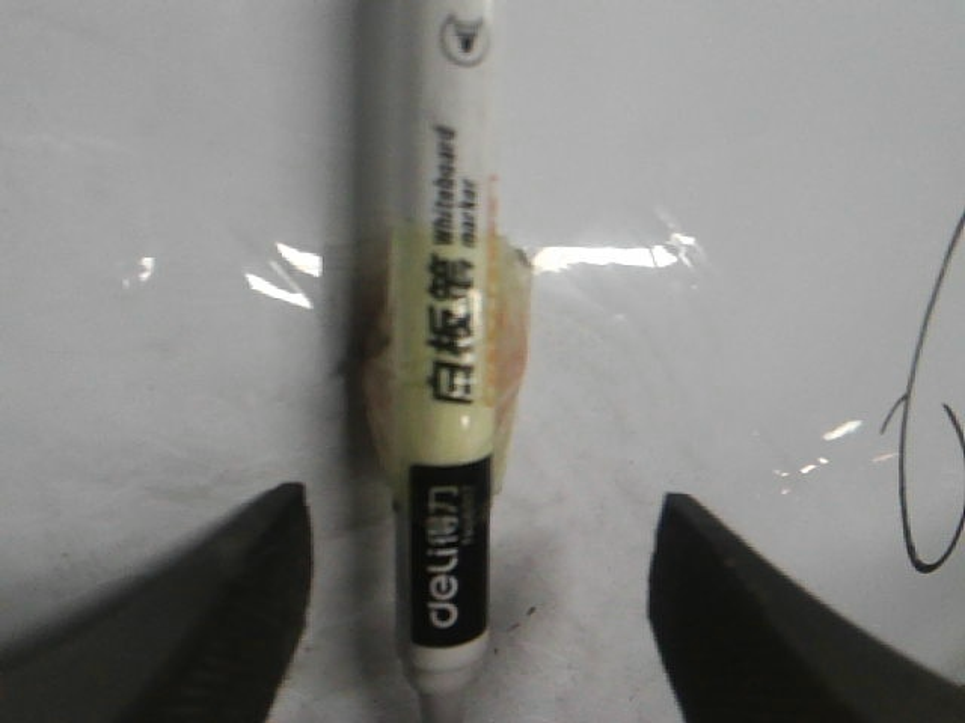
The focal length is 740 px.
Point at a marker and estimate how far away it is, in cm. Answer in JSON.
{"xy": [444, 267], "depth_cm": 10.2}
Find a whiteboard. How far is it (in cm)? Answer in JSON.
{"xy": [732, 176], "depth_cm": 14.7}
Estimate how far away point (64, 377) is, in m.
0.106
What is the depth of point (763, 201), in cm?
15.1
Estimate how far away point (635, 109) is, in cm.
13.8
